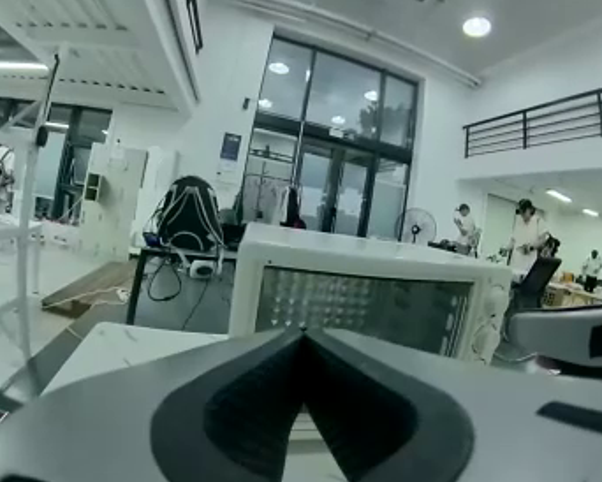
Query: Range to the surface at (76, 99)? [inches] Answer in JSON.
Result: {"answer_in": 125.6}
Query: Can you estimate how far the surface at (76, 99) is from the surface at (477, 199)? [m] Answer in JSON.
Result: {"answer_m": 8.017}
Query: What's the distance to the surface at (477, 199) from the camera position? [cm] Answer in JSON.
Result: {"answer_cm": 520.4}
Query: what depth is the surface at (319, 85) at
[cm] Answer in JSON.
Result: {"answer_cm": 448.1}
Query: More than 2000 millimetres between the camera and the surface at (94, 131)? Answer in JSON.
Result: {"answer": true}
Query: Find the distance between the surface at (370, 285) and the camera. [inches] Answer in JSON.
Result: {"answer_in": 23.1}
